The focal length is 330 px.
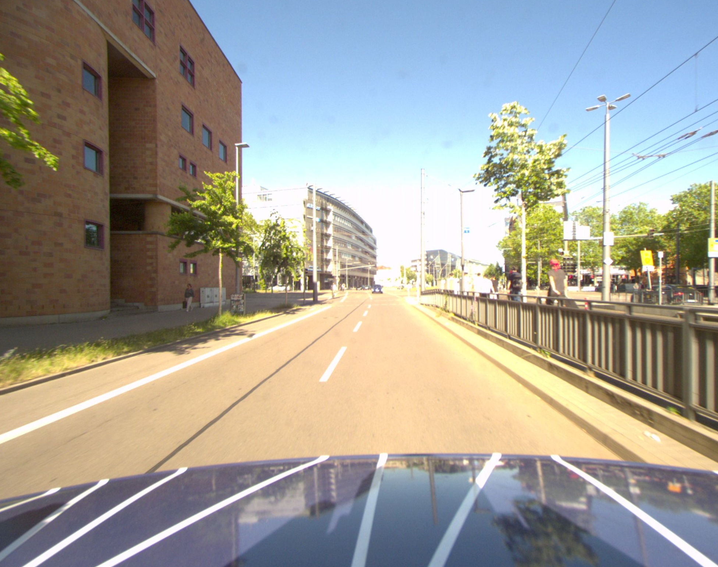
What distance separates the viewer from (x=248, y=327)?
595 inches

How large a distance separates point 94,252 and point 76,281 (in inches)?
60.1

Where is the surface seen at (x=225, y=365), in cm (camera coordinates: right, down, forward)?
(-287, 181, 760)

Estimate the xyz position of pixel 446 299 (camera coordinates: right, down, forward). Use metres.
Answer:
(3.73, 0.67, 13.72)

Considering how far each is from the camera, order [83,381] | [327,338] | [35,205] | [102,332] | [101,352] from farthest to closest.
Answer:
[35,205] → [102,332] → [327,338] → [101,352] → [83,381]

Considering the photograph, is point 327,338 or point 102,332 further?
point 102,332

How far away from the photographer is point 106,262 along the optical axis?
16.4 metres

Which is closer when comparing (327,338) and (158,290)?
(327,338)

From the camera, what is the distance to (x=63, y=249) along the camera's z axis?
557 inches

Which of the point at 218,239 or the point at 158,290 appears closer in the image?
the point at 218,239

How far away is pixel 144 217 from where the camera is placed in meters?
24.6

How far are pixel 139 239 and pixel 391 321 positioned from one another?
584 inches

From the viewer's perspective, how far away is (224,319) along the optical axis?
14.5 meters

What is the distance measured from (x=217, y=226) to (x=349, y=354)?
9604mm

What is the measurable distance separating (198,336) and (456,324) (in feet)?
29.3

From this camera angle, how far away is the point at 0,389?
19.7 ft

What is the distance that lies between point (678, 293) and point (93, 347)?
2522cm

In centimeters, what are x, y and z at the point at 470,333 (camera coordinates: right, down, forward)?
(328, 145, 940)

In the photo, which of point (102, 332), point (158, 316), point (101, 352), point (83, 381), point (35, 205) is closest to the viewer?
point (83, 381)

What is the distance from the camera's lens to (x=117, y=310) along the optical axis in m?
18.3

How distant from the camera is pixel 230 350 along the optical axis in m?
9.50

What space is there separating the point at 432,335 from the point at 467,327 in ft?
3.89

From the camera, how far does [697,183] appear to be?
5317 cm
